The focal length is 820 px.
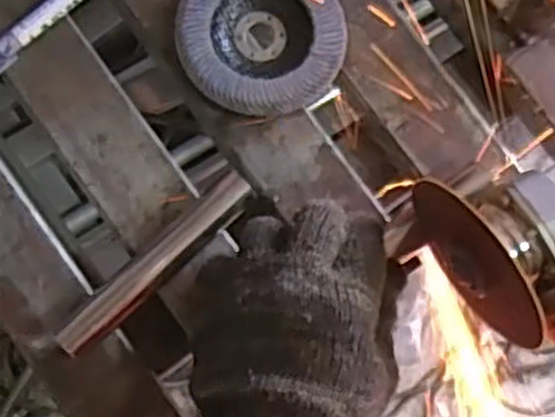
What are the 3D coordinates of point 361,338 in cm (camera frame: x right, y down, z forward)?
(3.7, 5.7, 36.4)

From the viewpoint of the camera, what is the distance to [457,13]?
1.570 ft

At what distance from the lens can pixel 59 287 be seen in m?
0.427

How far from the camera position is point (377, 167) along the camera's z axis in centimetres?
47.9

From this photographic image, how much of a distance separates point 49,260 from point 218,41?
148 mm

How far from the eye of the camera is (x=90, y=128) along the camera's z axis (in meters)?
0.443

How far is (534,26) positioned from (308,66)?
128 millimetres

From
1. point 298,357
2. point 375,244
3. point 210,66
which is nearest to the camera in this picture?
point 298,357

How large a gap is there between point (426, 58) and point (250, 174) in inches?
4.57

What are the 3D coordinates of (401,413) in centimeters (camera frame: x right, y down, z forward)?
(18.9, 31.1, 124.7)

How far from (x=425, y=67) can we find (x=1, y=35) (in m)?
0.228

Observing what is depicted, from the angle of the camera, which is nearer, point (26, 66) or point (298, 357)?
point (298, 357)

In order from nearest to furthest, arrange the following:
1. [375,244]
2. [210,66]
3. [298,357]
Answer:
[298,357] < [375,244] < [210,66]

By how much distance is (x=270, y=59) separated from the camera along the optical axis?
0.457 metres

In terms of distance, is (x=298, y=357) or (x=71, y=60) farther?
(x=71, y=60)

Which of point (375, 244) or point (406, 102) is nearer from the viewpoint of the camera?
point (375, 244)

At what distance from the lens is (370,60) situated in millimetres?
461

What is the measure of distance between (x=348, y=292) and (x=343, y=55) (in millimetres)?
152

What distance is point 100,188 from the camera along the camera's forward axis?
437mm

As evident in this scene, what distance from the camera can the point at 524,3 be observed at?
0.466 metres

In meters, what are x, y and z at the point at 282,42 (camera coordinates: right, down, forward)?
(0.002, -0.090, 0.459)

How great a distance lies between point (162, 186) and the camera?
17.38 inches

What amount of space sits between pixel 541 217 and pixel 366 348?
0.102 metres
